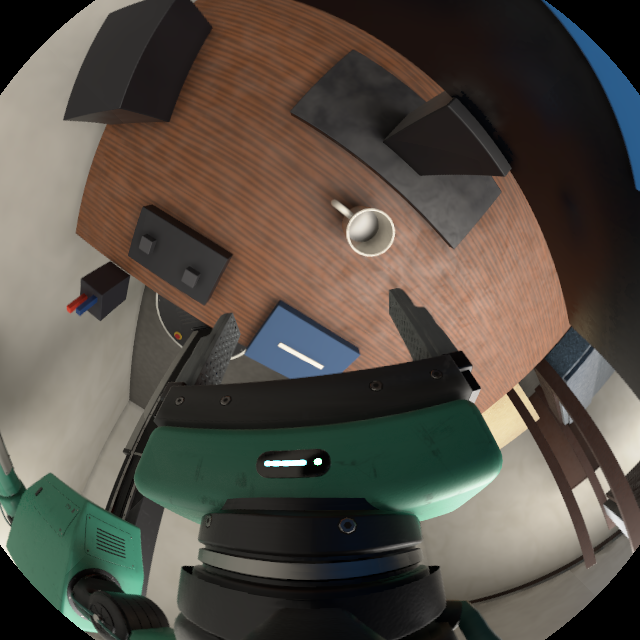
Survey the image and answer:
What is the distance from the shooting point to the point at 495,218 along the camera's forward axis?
385 mm

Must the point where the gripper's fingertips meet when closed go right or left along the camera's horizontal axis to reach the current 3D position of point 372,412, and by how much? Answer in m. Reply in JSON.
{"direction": "right", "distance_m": 0.021}

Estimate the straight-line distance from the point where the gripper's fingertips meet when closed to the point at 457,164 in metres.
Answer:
0.25

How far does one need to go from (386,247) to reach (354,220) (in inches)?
3.68

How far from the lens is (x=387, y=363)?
587 mm

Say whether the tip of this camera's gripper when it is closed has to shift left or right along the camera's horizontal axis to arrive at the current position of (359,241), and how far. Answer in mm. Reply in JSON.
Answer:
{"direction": "right", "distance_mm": 80}

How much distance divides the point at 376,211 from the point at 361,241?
89 millimetres

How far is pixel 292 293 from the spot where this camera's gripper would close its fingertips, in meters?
0.32

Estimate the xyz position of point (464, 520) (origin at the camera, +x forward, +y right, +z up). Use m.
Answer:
(2.265, 2.300, -3.192)

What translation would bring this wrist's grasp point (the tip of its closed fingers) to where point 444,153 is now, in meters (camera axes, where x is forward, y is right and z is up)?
(0.040, 0.155, 0.194)

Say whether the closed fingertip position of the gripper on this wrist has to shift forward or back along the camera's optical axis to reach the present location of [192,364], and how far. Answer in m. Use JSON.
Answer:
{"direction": "back", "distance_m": 0.051}

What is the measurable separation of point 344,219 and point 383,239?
7.5cm

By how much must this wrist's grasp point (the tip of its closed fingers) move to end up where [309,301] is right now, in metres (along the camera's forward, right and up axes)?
(0.325, -0.015, 0.033)

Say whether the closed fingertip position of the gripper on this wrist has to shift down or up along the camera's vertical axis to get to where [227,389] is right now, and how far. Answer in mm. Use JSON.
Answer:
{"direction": "down", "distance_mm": 30}

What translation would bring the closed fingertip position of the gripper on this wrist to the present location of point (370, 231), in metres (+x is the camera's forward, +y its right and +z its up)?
(0.244, 0.100, 0.158)

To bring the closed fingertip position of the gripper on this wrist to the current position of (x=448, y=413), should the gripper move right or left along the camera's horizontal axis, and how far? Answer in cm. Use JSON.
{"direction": "right", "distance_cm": 4.2}

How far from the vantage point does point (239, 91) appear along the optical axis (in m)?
0.26

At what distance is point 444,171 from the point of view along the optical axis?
24.9 centimetres

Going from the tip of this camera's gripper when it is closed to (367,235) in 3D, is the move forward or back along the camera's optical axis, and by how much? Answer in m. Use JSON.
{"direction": "forward", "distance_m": 0.248}

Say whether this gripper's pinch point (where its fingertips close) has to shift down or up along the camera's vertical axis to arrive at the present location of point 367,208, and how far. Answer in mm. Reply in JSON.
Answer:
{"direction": "up", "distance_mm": 160}
